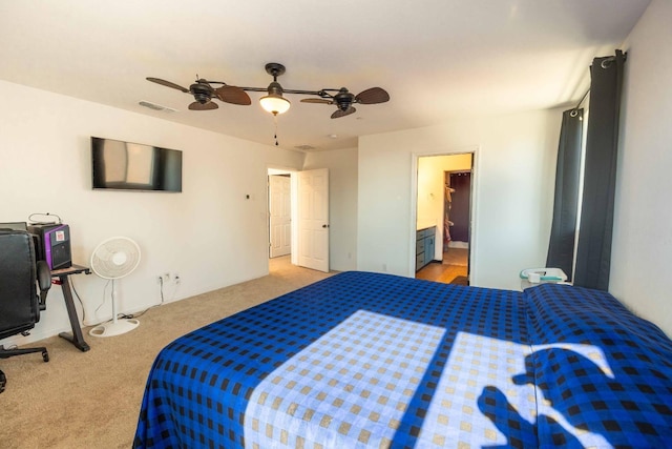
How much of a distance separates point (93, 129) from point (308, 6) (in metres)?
2.86

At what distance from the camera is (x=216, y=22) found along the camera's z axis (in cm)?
171

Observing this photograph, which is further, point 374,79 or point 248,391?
point 374,79

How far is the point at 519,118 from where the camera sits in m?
3.37

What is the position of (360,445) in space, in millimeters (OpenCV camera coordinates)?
(70, 629, 828)

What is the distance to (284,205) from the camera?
712 cm

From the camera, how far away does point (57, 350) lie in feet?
8.52

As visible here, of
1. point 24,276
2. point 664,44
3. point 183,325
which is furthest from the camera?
point 183,325

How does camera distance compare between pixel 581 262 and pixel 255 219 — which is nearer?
pixel 581 262

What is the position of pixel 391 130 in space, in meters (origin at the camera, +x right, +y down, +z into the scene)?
(0.79, -1.34, 4.17)

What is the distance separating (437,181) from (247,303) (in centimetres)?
472

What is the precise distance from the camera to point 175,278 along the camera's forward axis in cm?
394

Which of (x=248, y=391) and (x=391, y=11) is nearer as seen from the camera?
(x=248, y=391)

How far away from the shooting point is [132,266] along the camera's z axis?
3049 millimetres

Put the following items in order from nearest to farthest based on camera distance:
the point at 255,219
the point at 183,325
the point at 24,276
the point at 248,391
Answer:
1. the point at 248,391
2. the point at 24,276
3. the point at 183,325
4. the point at 255,219

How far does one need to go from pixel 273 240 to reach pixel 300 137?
9.95 ft

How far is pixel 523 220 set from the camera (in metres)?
3.42

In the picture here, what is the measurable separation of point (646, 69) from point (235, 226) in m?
4.65

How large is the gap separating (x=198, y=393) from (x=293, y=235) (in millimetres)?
5110

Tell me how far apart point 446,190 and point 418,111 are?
3.97 meters

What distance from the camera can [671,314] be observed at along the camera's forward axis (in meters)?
1.21

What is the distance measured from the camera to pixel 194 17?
166 centimetres

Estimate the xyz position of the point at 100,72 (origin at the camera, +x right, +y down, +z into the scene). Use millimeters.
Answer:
(-1904, -1230, 2346)
